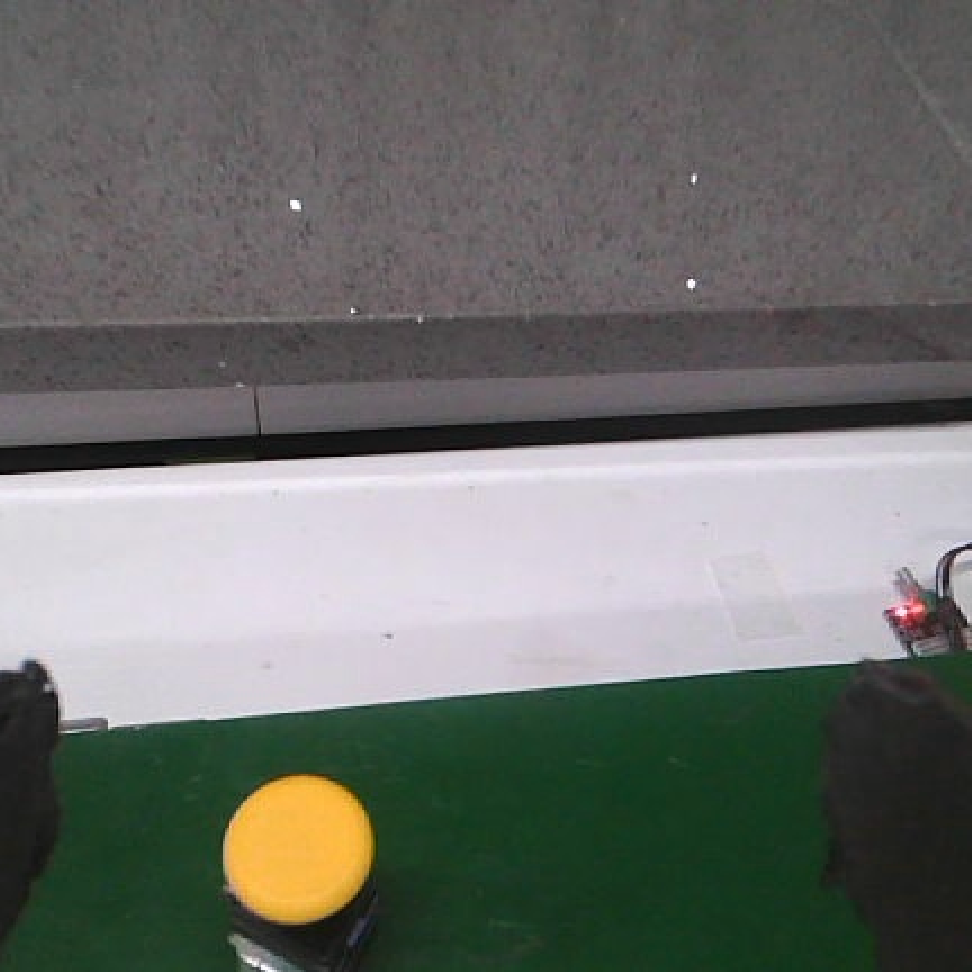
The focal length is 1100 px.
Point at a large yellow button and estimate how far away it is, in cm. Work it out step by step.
Position in the image: (298, 853)
Endpoints: (223, 849), (372, 849)
Size in the image = 372 - 223 = 149 px
Actual size ≈ 3.5 cm
Distance = focal length × actual size / size in the image = 1100 × 3.5 / 149 = 25.8 cm
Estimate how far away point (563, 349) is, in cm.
50.9
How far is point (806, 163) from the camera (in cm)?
58.2
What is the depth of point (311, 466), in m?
0.548
